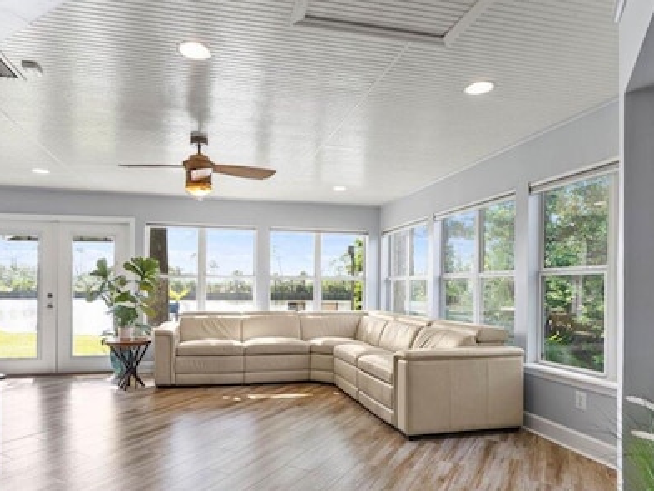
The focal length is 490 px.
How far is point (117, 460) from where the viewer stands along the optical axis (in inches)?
122

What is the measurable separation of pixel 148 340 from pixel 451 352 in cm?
358

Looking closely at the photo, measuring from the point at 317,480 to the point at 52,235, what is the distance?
5.15 meters

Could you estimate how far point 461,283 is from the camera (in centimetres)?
539

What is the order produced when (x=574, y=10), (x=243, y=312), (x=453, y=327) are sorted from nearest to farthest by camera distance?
(x=574, y=10)
(x=453, y=327)
(x=243, y=312)

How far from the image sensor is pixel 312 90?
3.22m

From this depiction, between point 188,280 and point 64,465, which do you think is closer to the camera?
point 64,465

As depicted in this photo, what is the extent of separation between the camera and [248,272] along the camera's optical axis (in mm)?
7048

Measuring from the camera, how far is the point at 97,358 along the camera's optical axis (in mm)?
6275

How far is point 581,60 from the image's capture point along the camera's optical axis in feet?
9.50

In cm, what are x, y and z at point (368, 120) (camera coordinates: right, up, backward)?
(30, 93, -378)

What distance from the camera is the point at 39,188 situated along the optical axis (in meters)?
6.16

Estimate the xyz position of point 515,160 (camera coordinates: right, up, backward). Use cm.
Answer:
(166, 73, -449)

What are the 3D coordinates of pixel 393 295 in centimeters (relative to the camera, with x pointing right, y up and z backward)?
(97, -76, -720)

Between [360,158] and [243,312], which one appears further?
[243,312]

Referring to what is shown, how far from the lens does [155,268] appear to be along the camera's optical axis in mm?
5915

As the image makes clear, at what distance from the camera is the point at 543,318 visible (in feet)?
13.8

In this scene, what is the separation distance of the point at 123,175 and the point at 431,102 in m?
3.62

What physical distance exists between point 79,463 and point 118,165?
2815 millimetres

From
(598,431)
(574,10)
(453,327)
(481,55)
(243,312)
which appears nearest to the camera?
(574,10)

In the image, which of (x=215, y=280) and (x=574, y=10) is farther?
(x=215, y=280)

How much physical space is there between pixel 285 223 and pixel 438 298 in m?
2.55

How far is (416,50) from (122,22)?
149 centimetres
